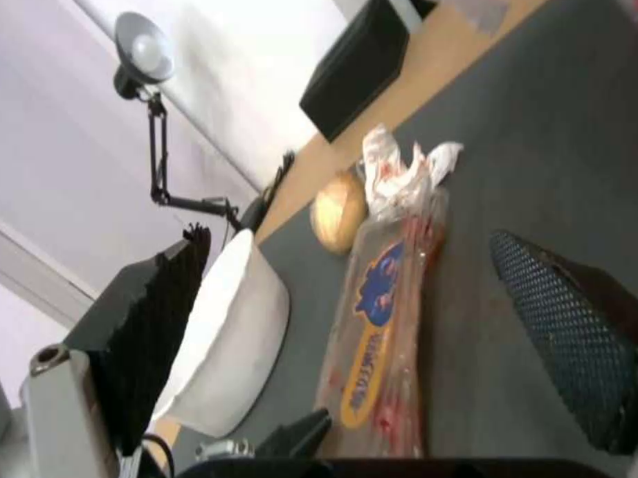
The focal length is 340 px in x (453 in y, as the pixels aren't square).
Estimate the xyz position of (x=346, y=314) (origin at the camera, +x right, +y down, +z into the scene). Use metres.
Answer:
(0.024, 0.050, 0.295)

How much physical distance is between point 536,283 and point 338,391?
0.179m

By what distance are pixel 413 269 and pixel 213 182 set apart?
38.57 inches

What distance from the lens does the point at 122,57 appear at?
0.714m

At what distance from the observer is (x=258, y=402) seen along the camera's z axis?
41.9cm

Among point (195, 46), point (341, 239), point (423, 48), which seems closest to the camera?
point (341, 239)

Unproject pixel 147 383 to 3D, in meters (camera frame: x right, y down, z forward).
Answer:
(-0.042, 0.027, 0.083)

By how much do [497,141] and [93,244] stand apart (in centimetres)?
121.3

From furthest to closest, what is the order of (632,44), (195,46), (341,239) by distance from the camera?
1. (195,46)
2. (341,239)
3. (632,44)

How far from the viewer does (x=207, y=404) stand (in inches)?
15.54

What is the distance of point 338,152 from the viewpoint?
65.4 centimetres

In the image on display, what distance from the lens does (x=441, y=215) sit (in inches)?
11.57

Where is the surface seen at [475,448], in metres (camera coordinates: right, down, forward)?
(0.091, 0.092, 0.194)

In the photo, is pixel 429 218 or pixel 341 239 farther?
pixel 341 239

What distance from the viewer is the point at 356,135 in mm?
612

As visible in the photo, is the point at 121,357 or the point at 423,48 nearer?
the point at 121,357

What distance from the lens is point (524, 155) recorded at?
0.265m

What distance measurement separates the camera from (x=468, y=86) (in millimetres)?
378

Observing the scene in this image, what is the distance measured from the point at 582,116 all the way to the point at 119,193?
125.4 cm

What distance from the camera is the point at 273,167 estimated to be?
1.050 metres

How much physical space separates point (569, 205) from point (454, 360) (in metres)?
0.106

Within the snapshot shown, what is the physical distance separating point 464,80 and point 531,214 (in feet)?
0.658

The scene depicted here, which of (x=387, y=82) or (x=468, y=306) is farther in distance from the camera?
(x=387, y=82)
